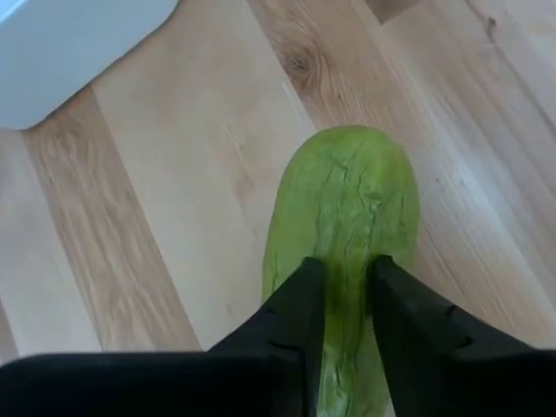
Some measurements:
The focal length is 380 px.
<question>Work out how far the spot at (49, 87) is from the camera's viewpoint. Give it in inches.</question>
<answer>roughly 7 in</answer>
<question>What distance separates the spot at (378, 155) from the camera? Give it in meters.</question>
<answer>roughly 0.11 m</answer>
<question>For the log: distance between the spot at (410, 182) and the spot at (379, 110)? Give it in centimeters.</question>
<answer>roughly 4 cm</answer>
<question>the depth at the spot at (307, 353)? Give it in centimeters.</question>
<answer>roughly 6 cm</answer>
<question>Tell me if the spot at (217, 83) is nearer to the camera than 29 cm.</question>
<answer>yes</answer>
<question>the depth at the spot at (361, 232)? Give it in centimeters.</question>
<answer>roughly 10 cm</answer>
